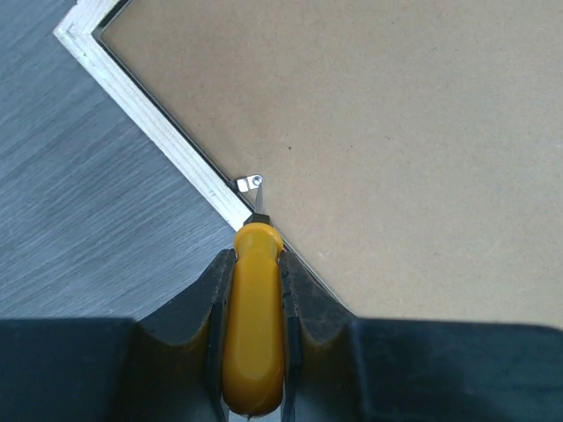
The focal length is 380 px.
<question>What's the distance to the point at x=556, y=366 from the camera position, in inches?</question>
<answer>Around 1.3 in.</answer>
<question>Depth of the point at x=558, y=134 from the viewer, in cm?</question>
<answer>The depth is 21.8 cm.</answer>
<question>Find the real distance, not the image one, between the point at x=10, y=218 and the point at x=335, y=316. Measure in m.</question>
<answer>~0.250 m</answer>
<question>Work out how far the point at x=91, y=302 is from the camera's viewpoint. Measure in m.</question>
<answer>The camera is 0.261 m from the point at x=91, y=302.</answer>
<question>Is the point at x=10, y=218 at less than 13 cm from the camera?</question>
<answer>No</answer>
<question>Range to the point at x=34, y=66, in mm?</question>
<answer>Roughly 212 mm from the viewpoint.</answer>
